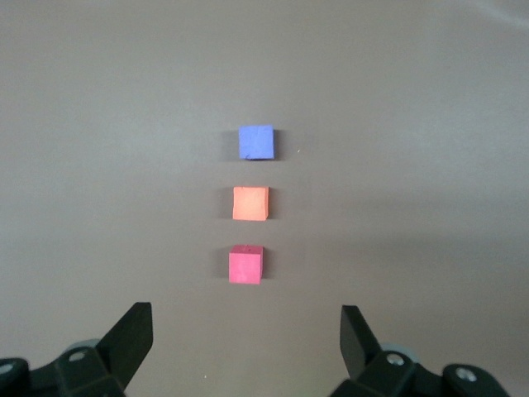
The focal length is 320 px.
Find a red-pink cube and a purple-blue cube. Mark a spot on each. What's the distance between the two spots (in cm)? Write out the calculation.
Red-pink cube: at (246, 265), depth ≈ 61.4 cm
Purple-blue cube: at (254, 141), depth ≈ 58.5 cm
Gap across the image ≈ 23.2 cm
Depth gap = 61.4 − 58.5 = 2.9 cm
Total distance = √(gap across the image² + depth gap²) = √(23.2² + 2.9²) = 23.4 cm
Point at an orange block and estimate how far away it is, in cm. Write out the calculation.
Pixel: (250, 203)
Opposite edges: (233, 203), (269, 203)
Apparent size = 269 − 233 = 36 px
True size ≈ 6.7 cm
Distance = focal length × true size ÷ apparent size = 320 × 6.7 ÷ 36 = 59.6 cm
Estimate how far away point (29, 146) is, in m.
0.672
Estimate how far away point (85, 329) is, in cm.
71.4
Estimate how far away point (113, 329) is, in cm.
12.3
